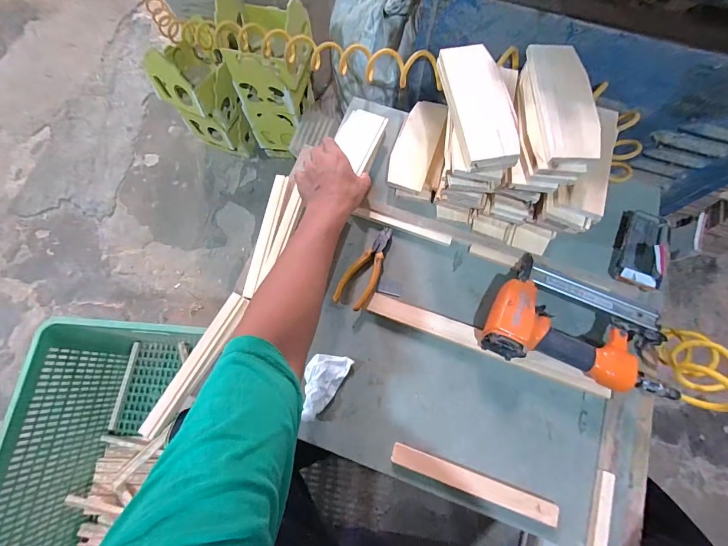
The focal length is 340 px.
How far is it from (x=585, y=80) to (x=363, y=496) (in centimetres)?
98.6

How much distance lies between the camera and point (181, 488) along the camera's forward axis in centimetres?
21.0

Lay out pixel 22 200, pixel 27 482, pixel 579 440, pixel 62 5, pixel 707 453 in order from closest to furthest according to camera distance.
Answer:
pixel 579 440 → pixel 27 482 → pixel 707 453 → pixel 22 200 → pixel 62 5

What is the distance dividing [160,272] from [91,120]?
646 millimetres

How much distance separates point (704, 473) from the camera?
908mm

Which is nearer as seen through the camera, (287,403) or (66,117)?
(287,403)

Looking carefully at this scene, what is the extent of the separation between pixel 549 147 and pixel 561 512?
48.2 centimetres

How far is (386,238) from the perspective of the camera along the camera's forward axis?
1.886ft

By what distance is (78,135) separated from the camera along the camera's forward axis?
1199 millimetres

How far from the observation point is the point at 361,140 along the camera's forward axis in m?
0.595

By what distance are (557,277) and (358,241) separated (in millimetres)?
323

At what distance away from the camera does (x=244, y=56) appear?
0.837 metres

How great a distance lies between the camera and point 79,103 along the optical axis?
48.22 inches

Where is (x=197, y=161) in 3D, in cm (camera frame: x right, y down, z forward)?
(-58.2, -38.9, 118.8)

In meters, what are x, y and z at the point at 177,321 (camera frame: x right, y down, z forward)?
(-0.562, 0.147, 1.028)

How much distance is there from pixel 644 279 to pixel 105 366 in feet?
3.890

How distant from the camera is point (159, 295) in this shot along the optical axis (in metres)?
1.054

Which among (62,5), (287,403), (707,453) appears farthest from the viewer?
(62,5)

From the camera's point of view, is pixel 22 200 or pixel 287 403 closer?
pixel 287 403

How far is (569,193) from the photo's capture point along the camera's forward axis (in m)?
0.461

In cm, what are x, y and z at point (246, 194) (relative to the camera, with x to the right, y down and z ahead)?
(-40.1, -26.8, 116.3)

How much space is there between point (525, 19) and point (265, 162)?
35.36 inches

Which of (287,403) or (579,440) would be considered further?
(579,440)
